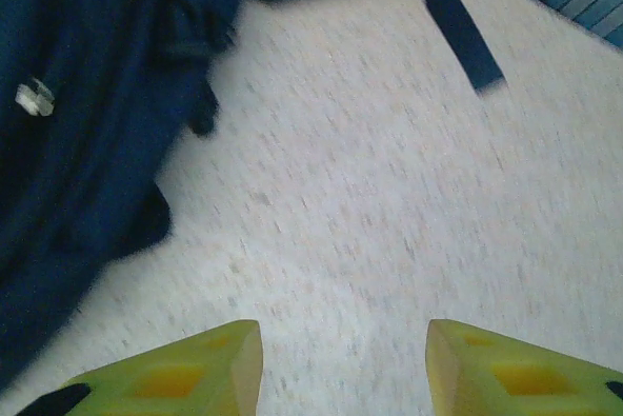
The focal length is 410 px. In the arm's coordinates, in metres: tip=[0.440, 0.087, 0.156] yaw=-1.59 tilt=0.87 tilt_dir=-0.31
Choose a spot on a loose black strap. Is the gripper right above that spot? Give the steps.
Loose black strap: pixel (453, 21)
Where the gripper would land: (256, 342)
Gap right in the image ~ 0.140 m
Gap up in the image ~ 0.245 m
Image right, in the arm's axes = (cos(yaw), sin(yaw)) = (cos(-1.59), sin(-1.59)) = (-0.019, -1.000)
Image up, in the arm's axes = (-sin(yaw), cos(yaw)) = (1.000, -0.019)
Move = gap right * image right + gap up * image up = 0.140 * (-0.019, -1.000) + 0.245 * (1.000, -0.019) = (0.242, -0.145) m
Goal = tip + move = (0.440, 0.087) + (0.242, -0.145) = (0.682, -0.058) m
Length of the move = sqrt(0.242**2 + (-0.145)**2) = 0.282 m
Lined up (within 0.02 m)? 0.282 >= 0.02, so no
